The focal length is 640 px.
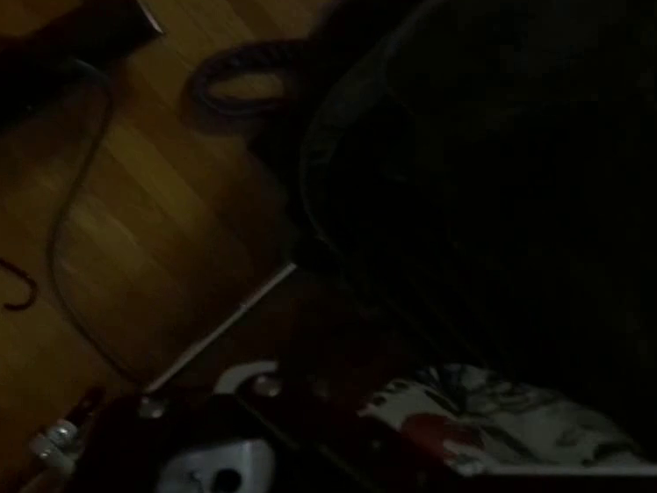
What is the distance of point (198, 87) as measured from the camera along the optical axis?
0.924 m

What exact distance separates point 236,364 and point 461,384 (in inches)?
24.34

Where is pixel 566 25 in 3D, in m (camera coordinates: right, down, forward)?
(0.123, -0.114, 0.325)

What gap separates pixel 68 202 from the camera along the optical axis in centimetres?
95.0

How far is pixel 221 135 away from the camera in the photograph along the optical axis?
0.951 m

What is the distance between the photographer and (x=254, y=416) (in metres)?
0.107

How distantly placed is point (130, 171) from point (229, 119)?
16.0cm

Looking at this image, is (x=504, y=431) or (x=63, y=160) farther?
(x=63, y=160)

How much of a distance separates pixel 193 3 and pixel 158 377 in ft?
1.799

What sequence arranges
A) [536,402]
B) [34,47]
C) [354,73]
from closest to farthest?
[536,402] → [354,73] → [34,47]

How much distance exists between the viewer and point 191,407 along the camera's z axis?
117 mm

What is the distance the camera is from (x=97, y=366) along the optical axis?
98.8 centimetres

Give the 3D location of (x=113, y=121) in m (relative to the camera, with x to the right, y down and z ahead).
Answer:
(-0.301, -0.176, 0.938)

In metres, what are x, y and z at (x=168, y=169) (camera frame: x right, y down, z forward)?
(-0.230, -0.111, 0.953)

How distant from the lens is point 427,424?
36.1 centimetres

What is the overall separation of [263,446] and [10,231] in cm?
95.3

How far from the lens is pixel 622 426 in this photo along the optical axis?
0.347m

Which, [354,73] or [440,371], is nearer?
[440,371]

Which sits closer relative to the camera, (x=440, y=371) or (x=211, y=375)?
(x=440, y=371)

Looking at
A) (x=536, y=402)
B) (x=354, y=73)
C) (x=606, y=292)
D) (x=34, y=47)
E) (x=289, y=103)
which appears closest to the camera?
(x=606, y=292)

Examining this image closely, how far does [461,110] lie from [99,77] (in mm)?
643

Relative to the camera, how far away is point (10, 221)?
3.116 feet

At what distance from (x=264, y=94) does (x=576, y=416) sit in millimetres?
684
